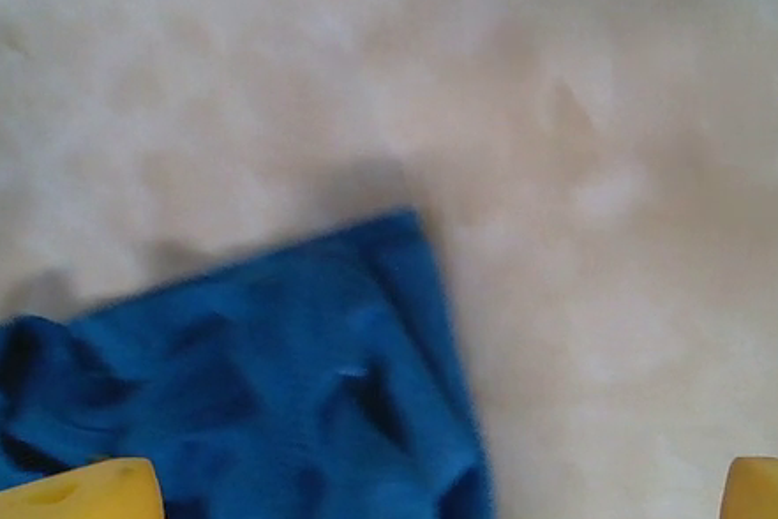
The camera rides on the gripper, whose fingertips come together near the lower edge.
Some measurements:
you're the gripper. is the blue cloth @ (x=344, y=435) less than 9 cm from your fingertips?

yes

